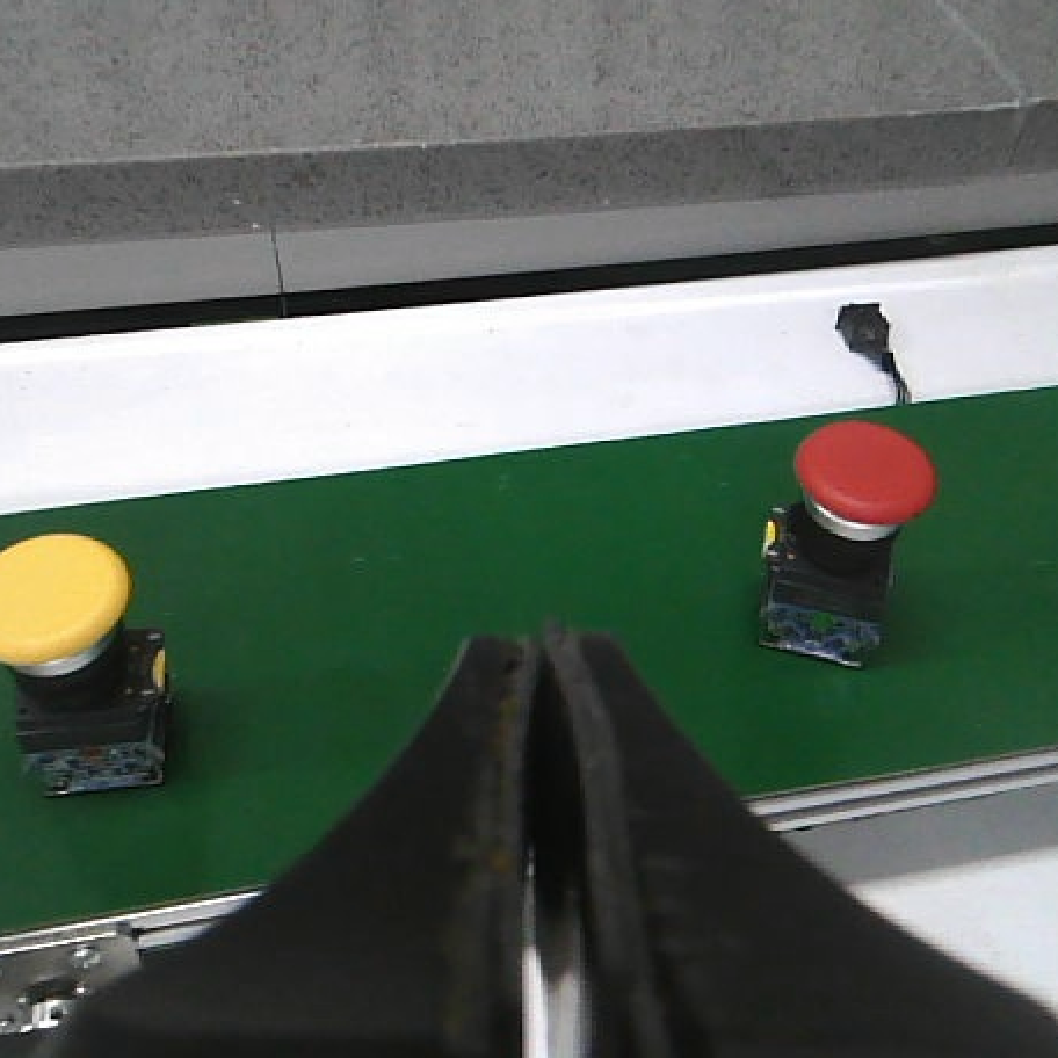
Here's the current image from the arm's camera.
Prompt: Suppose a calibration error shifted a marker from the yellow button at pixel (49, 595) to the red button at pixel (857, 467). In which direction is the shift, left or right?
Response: right

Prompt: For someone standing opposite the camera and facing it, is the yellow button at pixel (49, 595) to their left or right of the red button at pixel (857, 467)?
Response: right

